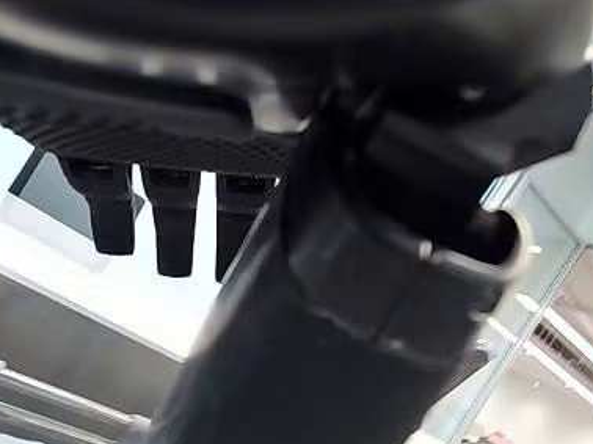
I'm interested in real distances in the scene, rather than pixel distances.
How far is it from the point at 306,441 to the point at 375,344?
0.058 ft

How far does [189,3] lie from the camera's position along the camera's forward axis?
50 mm

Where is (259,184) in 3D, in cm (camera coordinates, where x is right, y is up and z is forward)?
(-1.0, 0.9, 12.4)

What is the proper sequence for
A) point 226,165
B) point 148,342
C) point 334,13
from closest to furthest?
point 334,13
point 226,165
point 148,342

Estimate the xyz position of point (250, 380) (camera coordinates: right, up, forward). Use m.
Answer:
(-0.006, -0.022, 0.062)

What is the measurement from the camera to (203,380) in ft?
0.219

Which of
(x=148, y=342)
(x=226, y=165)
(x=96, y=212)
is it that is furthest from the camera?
(x=148, y=342)

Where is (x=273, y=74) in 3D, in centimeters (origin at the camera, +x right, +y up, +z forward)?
(-0.3, 1.6, 5.7)

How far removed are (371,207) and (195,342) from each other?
0.120ft

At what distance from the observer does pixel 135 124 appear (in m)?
0.066

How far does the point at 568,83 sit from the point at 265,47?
3.4cm

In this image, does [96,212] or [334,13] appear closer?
[334,13]

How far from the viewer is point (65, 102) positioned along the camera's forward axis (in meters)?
0.061

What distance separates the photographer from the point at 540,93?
5.9 cm

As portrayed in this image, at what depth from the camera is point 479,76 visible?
0.182 feet

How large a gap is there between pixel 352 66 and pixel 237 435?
0.162 ft

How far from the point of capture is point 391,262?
56mm

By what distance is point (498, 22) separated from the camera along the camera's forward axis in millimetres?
52

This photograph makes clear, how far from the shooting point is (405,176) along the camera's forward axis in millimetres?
58

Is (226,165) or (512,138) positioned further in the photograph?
(226,165)

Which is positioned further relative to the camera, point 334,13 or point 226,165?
point 226,165

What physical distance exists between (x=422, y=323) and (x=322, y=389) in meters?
0.015

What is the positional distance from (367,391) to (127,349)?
29.3 centimetres
